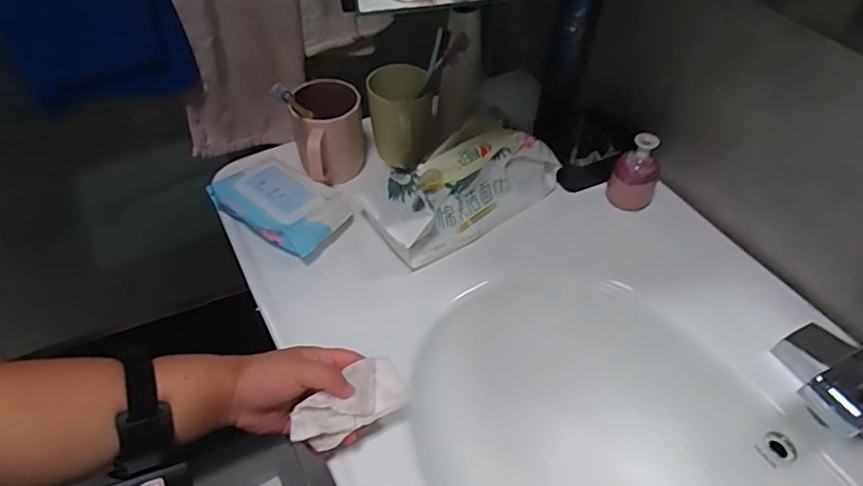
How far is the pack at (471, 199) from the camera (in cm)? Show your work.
Edge pixels: (379, 236), (548, 148)
Physical size ≈ 22.1 cm
Apparent size = √((548 - 379)² + (236 - 148)²) = 191 px
Focal length ≈ 560 px
Distance from the camera = focal length × physical size / apparent size = 560 × 22.1 / 191 = 64.8 cm
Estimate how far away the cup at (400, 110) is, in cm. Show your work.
Edge pixels: (394, 64), (411, 168)
Physical size ≈ 13.0 cm
Apparent size = √((411 - 394)² + (168 - 64)²) = 105 px
Distance from the camera = focal length × physical size / apparent size = 560 × 13.0 / 105 = 69.3 cm
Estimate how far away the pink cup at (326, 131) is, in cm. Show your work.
Edge pixels: (326, 78), (327, 185)
Physical size ≈ 12.9 cm
Apparent size = √((327 - 326)² + (185 - 78)²) = 107 px
Distance from the camera = focal length × physical size / apparent size = 560 × 12.9 / 107 = 67.5 cm
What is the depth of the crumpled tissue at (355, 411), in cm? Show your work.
Edge pixels: (290, 438), (396, 373)
Physical size ≈ 10.2 cm
Apparent size = √((396 - 290)² + (438 - 373)²) = 124 px
Distance from the camera = focal length × physical size / apparent size = 560 × 10.2 / 124 = 46.1 cm
